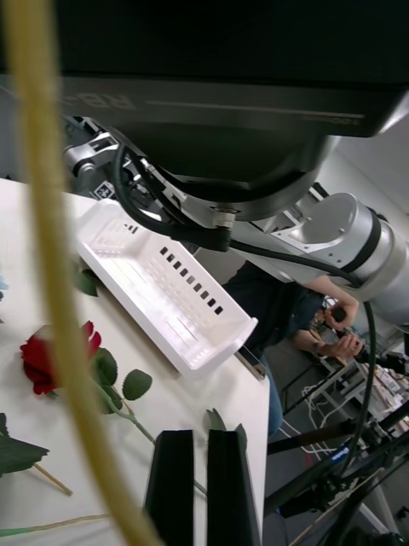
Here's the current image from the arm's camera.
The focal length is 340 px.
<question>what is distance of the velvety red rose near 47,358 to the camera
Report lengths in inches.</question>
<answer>13.8</answer>
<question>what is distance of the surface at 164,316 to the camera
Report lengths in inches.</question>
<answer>27.8</answer>
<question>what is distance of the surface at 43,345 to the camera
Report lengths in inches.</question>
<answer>13.8</answer>
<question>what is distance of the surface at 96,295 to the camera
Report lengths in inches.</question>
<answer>22.9</answer>
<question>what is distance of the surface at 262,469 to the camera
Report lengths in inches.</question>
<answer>22.0</answer>
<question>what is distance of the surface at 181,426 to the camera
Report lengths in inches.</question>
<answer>19.1</answer>
